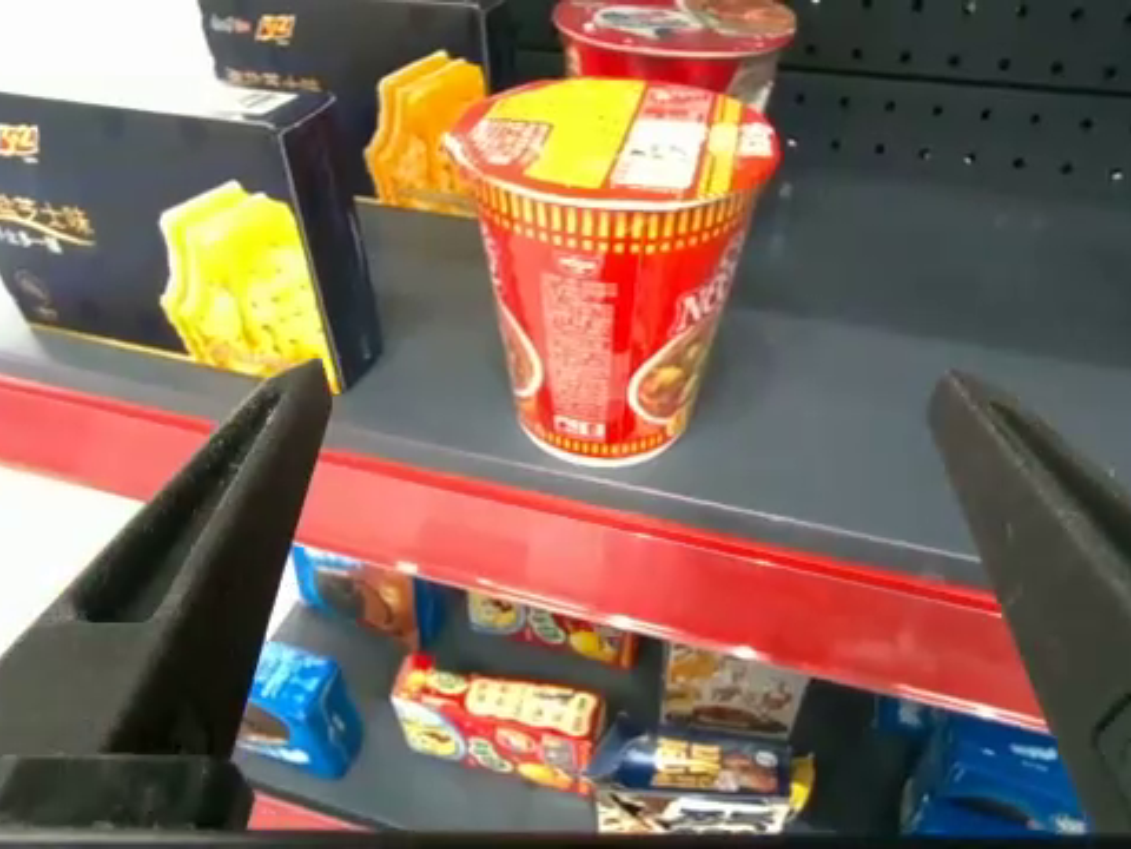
Let's figure out how wide the can at pixel (618, 168) is. I need it in cm.
Answer: 7.6
How far does the can at pixel (618, 168) extend at its longest, in cm?
Answer: 12.1
